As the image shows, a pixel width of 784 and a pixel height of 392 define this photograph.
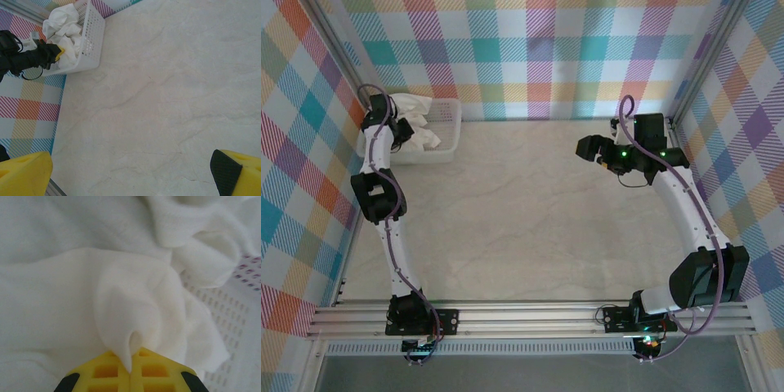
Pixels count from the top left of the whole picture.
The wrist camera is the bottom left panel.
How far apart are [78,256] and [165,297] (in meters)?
0.063

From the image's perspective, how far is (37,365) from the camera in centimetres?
12.2

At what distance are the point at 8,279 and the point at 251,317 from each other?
0.264 m

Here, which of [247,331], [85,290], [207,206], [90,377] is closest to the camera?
[90,377]

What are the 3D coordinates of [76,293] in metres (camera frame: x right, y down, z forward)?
(-0.037, -0.001, 0.115)

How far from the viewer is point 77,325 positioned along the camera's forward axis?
0.391ft

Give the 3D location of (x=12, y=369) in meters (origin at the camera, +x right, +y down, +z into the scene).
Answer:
(-0.086, 0.055, 0.118)

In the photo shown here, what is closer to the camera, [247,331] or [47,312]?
[47,312]

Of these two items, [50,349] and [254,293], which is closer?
[50,349]

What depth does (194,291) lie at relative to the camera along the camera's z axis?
19.0cm

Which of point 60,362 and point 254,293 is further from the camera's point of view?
point 254,293

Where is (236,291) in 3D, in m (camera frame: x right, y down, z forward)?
(0.140, -0.004, 0.205)

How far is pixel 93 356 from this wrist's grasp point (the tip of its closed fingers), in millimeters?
42

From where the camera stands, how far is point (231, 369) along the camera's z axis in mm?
191

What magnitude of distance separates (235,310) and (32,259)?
22.9 cm

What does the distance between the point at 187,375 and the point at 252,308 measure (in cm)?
20.4

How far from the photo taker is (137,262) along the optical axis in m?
0.094

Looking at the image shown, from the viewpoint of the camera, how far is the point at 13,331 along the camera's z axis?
116 millimetres

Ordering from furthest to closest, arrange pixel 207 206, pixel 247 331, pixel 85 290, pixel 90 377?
pixel 247 331, pixel 85 290, pixel 207 206, pixel 90 377

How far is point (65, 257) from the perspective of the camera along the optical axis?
109 millimetres

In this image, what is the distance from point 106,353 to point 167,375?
0.102ft

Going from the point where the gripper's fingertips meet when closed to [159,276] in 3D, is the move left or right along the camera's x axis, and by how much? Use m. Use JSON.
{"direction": "right", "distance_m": 0.018}

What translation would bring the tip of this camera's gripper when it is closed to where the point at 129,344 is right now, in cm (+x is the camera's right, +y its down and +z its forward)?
(0.0, -1.2, -1.8)

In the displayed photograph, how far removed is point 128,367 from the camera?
0.066 meters

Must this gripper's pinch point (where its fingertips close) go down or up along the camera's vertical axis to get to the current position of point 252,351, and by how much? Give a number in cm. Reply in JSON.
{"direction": "down", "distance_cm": 3.8}

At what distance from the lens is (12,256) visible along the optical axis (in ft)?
0.369
